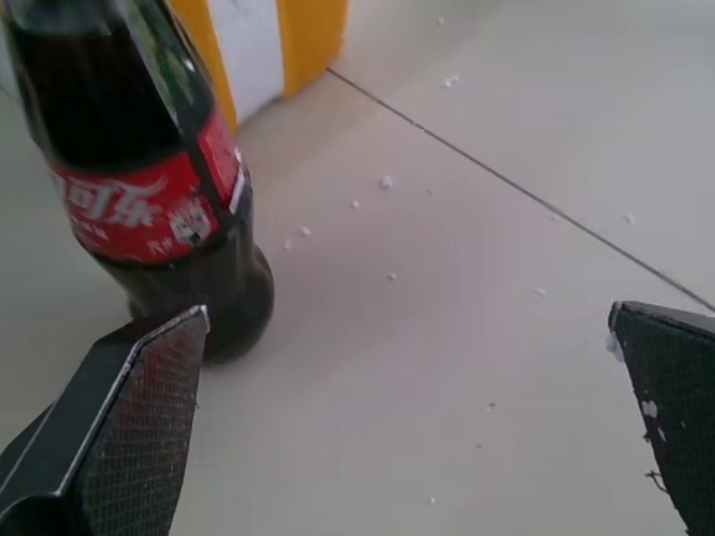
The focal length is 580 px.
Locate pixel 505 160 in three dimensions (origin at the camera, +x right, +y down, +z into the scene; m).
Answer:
(0.077, -0.055, 0.309)

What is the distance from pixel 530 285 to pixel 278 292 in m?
0.117

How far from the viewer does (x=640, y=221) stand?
28.3 centimetres

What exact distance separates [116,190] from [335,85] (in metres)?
0.215

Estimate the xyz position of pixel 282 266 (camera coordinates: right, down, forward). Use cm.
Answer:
(-3.6, -0.1, 27.6)

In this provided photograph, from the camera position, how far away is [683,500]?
81 millimetres

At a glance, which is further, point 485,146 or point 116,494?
point 485,146

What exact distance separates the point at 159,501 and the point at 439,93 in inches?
11.93

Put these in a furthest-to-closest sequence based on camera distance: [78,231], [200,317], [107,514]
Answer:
[78,231]
[200,317]
[107,514]

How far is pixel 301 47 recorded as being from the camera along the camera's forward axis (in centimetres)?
30.5

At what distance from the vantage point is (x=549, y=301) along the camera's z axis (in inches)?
10.59

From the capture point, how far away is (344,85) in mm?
342

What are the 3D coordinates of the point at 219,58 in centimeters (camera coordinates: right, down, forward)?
(-6.3, -9.6, 26.5)

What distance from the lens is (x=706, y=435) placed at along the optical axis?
0.077 meters

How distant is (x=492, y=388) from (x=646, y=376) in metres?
0.151

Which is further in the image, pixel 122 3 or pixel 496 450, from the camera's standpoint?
pixel 496 450

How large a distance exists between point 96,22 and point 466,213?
20.2 centimetres

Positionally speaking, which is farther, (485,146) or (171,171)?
(485,146)

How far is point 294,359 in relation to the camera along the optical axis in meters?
0.246

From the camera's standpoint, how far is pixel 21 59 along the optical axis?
0.449ft

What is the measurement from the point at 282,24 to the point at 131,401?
256 millimetres

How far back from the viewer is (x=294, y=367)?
243 mm

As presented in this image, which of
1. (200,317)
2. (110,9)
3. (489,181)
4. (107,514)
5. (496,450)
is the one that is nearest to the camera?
(107,514)
